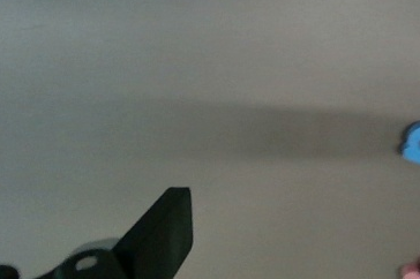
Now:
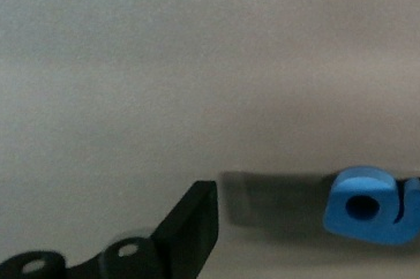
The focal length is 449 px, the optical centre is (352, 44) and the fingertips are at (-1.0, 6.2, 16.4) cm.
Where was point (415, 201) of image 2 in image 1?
out of view
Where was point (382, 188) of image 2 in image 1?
out of view
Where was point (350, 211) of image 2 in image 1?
out of view
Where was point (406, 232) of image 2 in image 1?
out of view
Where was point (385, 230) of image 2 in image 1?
out of view
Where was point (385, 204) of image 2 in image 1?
out of view
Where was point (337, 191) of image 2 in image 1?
[413, 136]
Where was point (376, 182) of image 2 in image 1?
out of view
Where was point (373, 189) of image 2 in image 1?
out of view
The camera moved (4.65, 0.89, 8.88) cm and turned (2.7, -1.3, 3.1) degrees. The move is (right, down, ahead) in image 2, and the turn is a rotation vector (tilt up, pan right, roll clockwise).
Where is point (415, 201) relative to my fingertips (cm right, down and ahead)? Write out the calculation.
Match in image 1: out of view, so can't triangulate
Estimated depth ≈ 14.6 cm
Right of the camera = (x − centre x) × depth / focal length = (415 − 352) × 14.6 / 449 = 2.0 cm
Down from the camera = (y − centre y) × depth / focal length = (201 − 44) × 14.6 / 449 = 5.1 cm
From the fingertips = (right, down, depth) − fingertips = (2.0, 5.1, 14.6) − (-1.0, 6.2, 16.4) = (3.0, -1.1, -1.8) cm
Between the fingers? maybe
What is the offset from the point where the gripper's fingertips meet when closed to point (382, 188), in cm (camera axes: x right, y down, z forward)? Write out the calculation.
Match in image 1: out of view, so can't triangulate
Estimated depth ≈ 14.5 cm
Right of the camera = (x − centre x) × depth / focal length = (382 − 352) × 14.5 / 449 = 1.0 cm
Down from the camera = (y − centre y) × depth / focal length = (188 − 44) × 14.5 / 449 = 4.7 cm
From the fingertips = (right, down, depth) − fingertips = (1.0, 4.7, 14.5) − (-1.0, 6.2, 16.4) = (2.0, -1.5, -1.9) cm
Between the fingers? maybe
